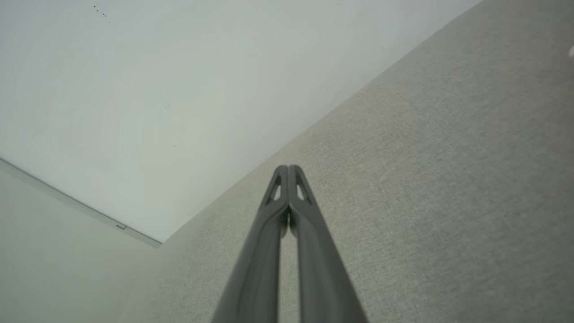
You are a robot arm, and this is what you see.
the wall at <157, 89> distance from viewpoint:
60.8 centimeters
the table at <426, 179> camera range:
19.1 centimeters
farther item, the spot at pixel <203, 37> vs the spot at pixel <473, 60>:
the spot at pixel <203, 37>
